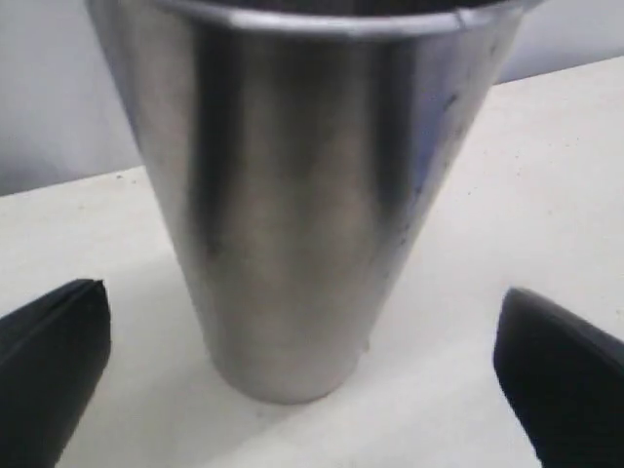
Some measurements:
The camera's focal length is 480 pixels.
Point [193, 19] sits 6.4 cm from the camera.
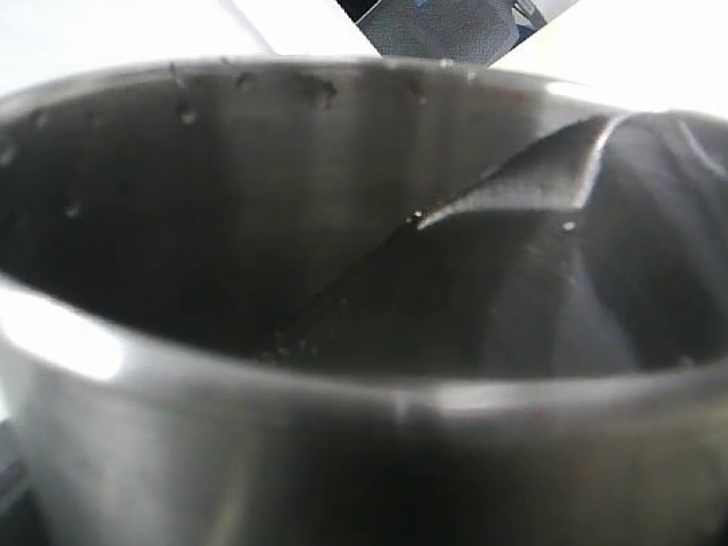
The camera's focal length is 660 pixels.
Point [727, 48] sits 49.0 cm from the camera.
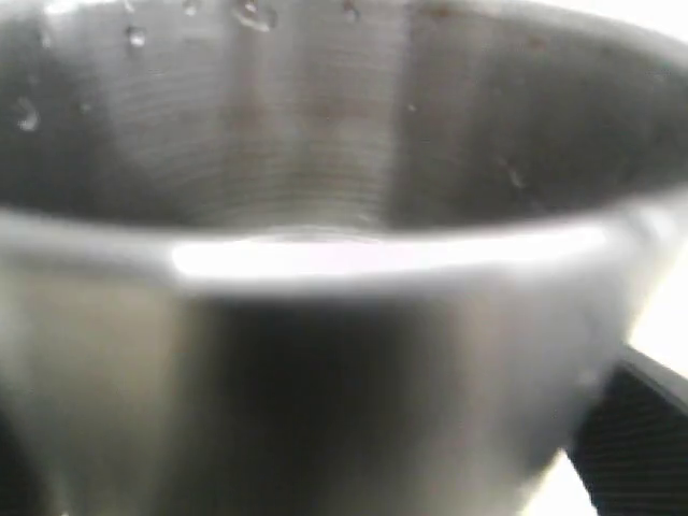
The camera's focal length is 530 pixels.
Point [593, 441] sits 10.3 cm from the camera.
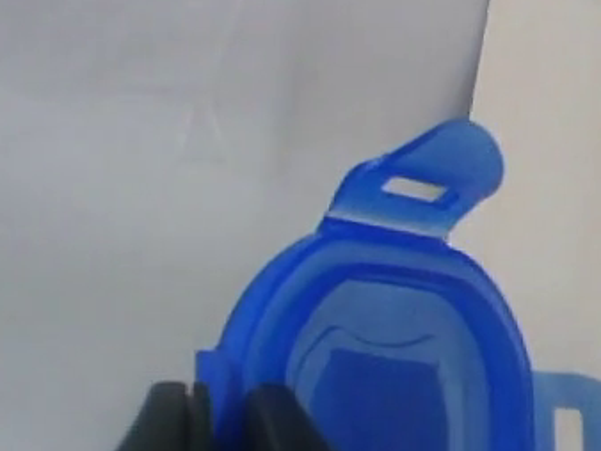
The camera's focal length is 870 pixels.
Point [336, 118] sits 56.6 cm from the camera.
